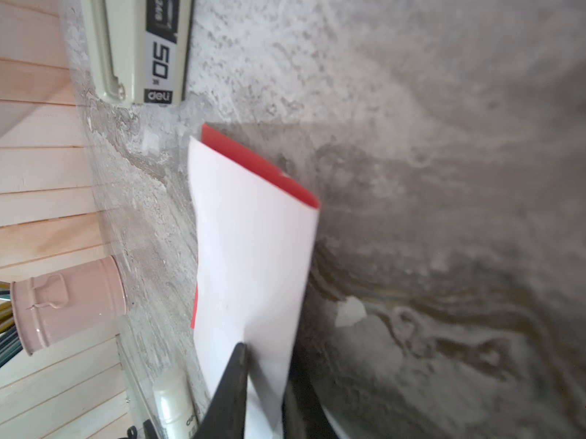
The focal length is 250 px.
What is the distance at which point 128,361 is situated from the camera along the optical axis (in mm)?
430

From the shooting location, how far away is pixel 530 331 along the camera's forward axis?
0.05 metres

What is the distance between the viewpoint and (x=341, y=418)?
8.5cm

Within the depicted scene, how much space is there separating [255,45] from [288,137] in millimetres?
31

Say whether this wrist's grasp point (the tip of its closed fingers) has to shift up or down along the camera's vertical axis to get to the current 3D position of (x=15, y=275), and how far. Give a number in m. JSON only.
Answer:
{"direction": "down", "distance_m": 0.043}

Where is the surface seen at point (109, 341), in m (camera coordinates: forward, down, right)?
(0.514, 0.260, -0.417)

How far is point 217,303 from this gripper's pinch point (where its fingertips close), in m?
0.03

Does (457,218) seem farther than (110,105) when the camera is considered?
No

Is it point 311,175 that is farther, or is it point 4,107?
point 4,107

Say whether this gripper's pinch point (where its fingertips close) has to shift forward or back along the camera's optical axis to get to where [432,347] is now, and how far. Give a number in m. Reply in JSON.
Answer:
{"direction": "back", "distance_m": 0.033}

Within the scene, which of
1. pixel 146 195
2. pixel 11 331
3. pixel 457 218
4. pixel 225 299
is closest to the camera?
pixel 457 218

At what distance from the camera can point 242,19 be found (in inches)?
3.14

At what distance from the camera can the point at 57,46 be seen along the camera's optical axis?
1.181 feet

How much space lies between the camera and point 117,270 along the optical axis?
0.34m

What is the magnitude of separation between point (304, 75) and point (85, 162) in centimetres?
53.2

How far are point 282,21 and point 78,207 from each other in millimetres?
540

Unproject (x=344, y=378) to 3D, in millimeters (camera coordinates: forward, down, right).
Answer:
(81, 47, 16)

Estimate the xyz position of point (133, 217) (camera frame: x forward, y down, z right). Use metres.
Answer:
(0.222, -0.002, -0.156)

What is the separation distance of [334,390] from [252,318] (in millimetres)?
35

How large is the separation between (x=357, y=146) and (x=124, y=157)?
225 mm

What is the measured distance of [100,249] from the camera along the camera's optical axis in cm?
46.2

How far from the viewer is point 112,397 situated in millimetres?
545

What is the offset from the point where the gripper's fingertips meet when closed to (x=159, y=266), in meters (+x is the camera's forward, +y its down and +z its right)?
(0.097, -0.013, -0.097)

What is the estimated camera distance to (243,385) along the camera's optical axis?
7.4 centimetres

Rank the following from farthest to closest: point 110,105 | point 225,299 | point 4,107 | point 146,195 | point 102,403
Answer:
1. point 102,403
2. point 4,107
3. point 110,105
4. point 146,195
5. point 225,299

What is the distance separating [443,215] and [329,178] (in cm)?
2.8

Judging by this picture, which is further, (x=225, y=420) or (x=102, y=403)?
(x=102, y=403)
